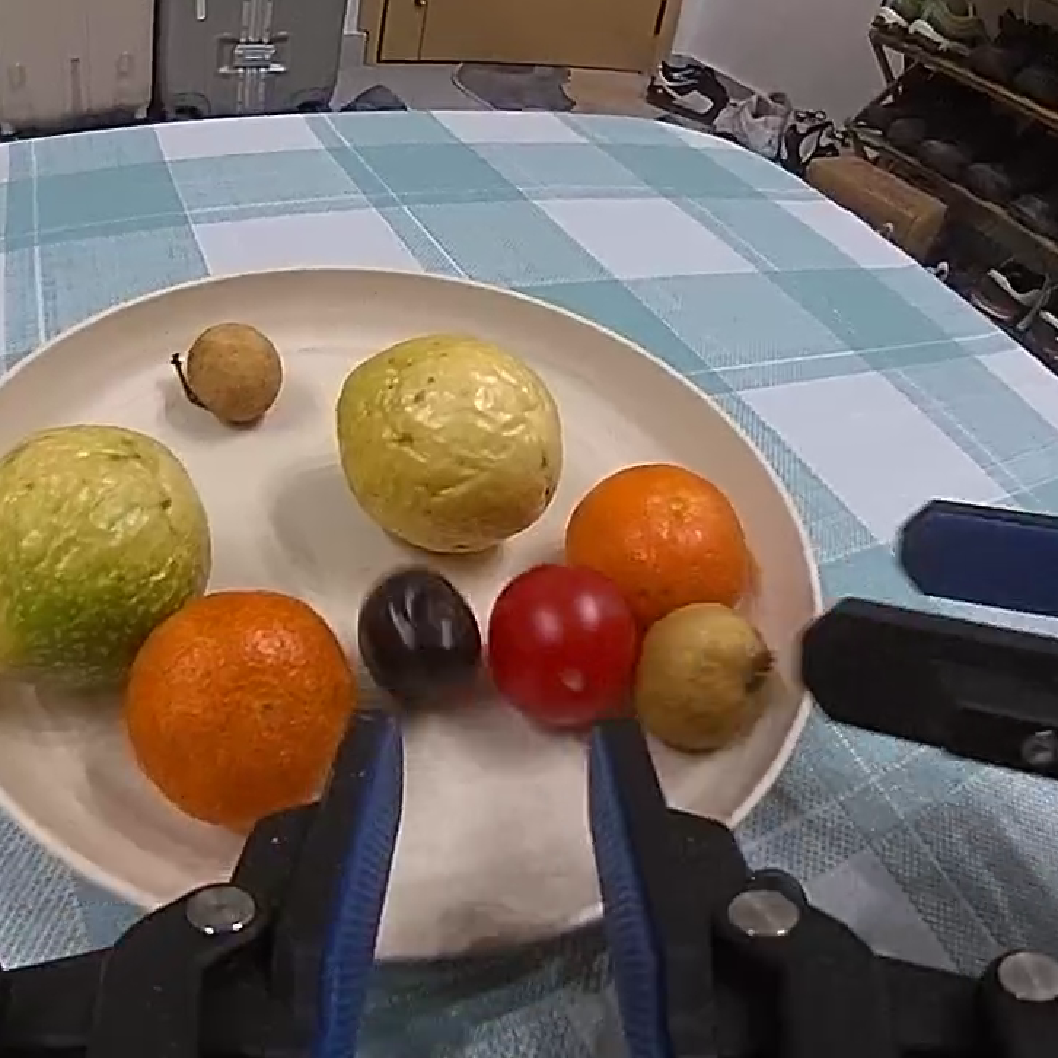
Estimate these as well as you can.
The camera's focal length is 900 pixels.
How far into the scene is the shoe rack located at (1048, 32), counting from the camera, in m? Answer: 1.239 m.
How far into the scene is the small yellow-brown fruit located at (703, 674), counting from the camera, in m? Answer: 0.161 m.
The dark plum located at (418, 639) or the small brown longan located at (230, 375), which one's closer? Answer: The dark plum.
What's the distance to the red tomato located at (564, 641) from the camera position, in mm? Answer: 165 mm.
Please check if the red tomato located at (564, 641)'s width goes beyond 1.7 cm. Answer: Yep.
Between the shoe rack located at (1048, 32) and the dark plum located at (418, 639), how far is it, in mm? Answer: 1728 mm.
